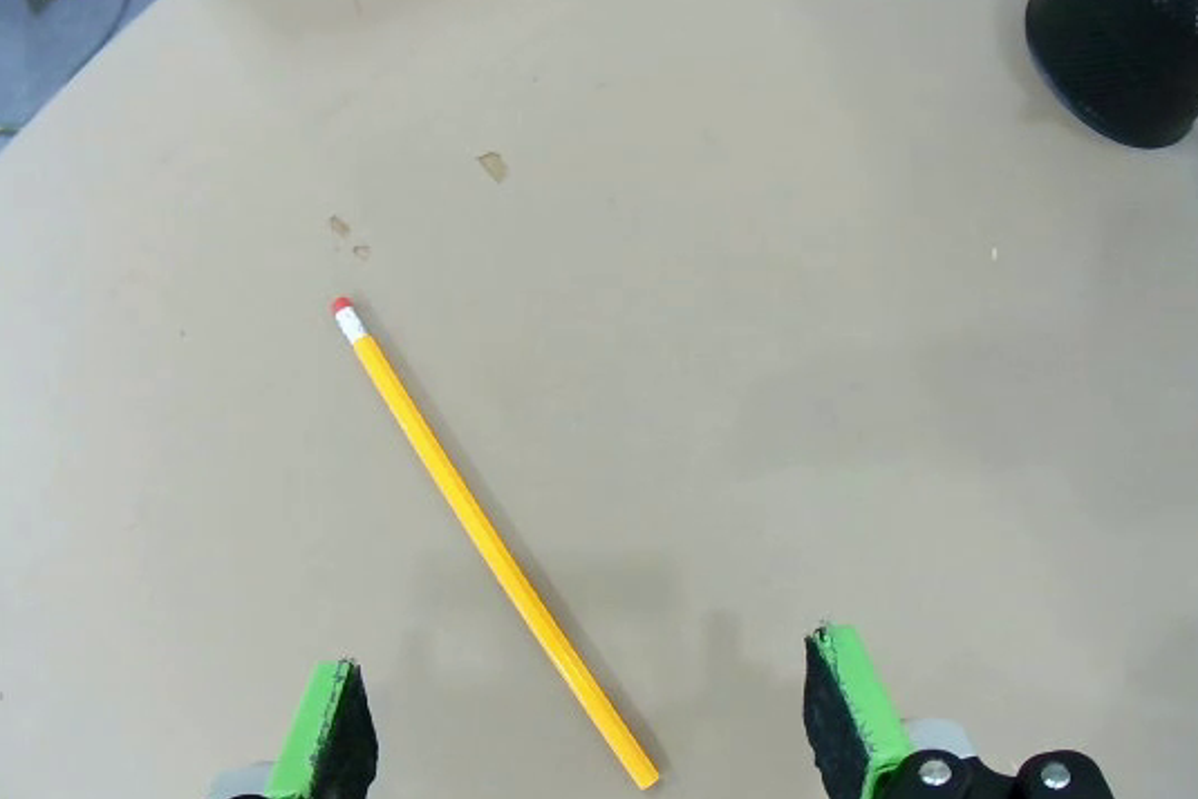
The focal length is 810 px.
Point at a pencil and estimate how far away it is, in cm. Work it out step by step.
Location: (491, 542)
Endpoints: (334, 304), (651, 787)
Span in the image = √((651 - 334)² + (787 - 304)²) = 578 px
Real span ≈ 18.5 cm
Depth = focal length · real span / span in the image = 810 · 18.5 / 578 = 25.9 cm
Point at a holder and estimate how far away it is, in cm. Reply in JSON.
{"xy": [1154, 21], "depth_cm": 16.7}
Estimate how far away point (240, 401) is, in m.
0.270
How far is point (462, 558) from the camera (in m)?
0.252
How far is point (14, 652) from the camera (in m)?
0.278
